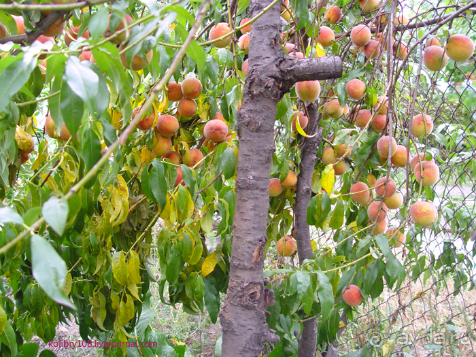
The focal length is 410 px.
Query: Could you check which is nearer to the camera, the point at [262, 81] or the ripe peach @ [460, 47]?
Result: point at [262, 81]
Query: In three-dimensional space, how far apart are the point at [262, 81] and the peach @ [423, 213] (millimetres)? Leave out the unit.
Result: 562
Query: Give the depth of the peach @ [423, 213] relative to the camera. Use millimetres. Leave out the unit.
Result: 1073
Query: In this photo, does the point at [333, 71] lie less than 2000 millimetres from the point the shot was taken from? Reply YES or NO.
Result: YES.
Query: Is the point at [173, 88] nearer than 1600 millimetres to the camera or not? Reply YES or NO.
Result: YES.
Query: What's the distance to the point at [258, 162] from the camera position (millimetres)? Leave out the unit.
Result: 874
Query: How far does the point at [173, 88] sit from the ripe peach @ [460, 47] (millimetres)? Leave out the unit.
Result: 772
